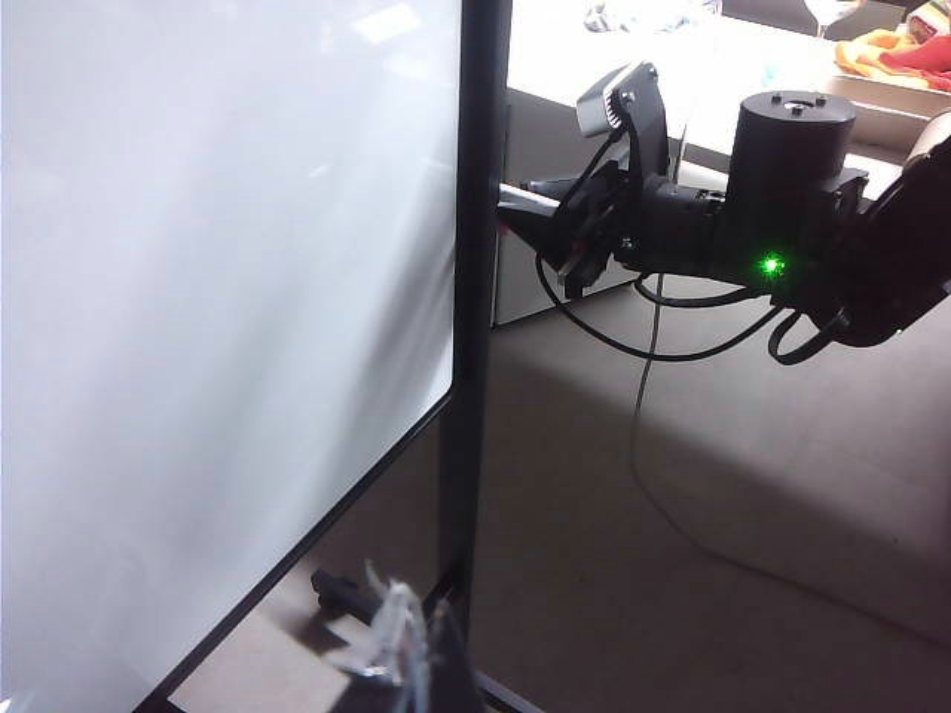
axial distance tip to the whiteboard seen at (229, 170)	0.241 m
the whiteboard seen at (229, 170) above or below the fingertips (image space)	above
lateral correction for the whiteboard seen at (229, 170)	left
